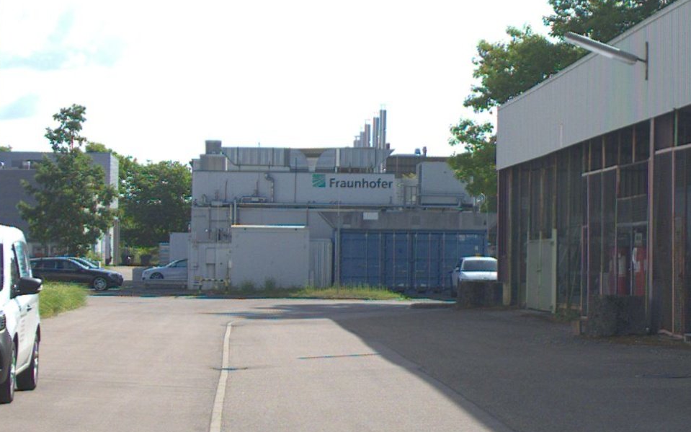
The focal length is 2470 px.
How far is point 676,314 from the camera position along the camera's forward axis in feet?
144

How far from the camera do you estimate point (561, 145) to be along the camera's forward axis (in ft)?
200

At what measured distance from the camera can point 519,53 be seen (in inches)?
3165

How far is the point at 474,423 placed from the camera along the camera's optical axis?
2185 centimetres

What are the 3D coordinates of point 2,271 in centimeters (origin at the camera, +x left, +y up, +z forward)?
(363, -58, 2602)

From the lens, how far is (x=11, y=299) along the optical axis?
79.0 ft

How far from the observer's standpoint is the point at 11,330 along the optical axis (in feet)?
78.1

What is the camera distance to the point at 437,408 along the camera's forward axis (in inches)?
954

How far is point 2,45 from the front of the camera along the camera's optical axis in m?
65.4

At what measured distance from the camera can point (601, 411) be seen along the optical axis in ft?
77.0

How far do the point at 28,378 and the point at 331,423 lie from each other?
352 cm

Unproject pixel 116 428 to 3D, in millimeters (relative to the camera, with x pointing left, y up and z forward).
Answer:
(2009, -1844, 21569)

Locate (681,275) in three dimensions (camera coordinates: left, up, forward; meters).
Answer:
(-5.95, -1.04, 43.94)
